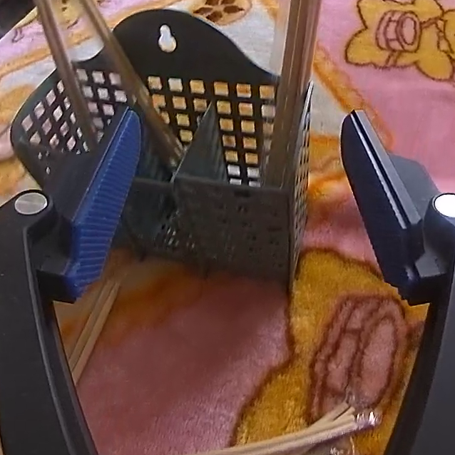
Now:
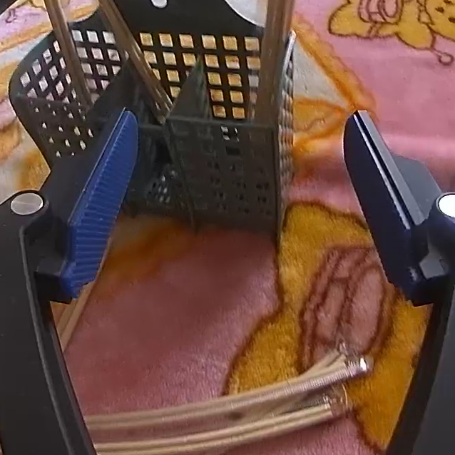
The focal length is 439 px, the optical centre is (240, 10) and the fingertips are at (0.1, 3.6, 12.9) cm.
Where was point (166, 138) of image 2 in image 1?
[173, 187]
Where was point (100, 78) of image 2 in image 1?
[106, 116]
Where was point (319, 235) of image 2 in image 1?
[332, 284]
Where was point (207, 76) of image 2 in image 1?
[219, 121]
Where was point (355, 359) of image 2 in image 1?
[365, 411]
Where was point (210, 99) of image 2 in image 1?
[222, 144]
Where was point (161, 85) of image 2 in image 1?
[170, 128]
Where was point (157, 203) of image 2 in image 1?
[166, 247]
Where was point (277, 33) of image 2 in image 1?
[295, 84]
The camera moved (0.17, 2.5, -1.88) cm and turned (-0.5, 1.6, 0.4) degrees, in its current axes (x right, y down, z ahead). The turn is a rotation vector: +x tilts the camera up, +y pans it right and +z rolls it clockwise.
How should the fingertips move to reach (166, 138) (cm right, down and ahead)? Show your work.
Same point in image 1: (173, 187)
Lens distortion: too large to triangulate
Depth ≈ 23.3 cm
Right of the camera ≈ -4.1 cm
Down from the camera ≈ 7.1 cm
From the fingertips = (right, down, depth) − fingertips = (-4.1, 7.1, 23.3) − (0.1, 3.6, 12.9) = (-4.2, 3.5, 10.4) cm
Between the fingers? no
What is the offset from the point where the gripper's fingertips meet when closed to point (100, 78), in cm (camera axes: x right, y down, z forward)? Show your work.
Same point in image 1: (106, 116)
Lens distortion: too large to triangulate
Depth ≈ 32.0 cm
Right of the camera ≈ -10.6 cm
Down from the camera ≈ 5.1 cm
From the fingertips = (right, down, depth) − fingertips = (-10.6, 5.1, 32.0) − (0.1, 3.6, 12.9) = (-10.7, 1.5, 19.1) cm
Between the fingers? no
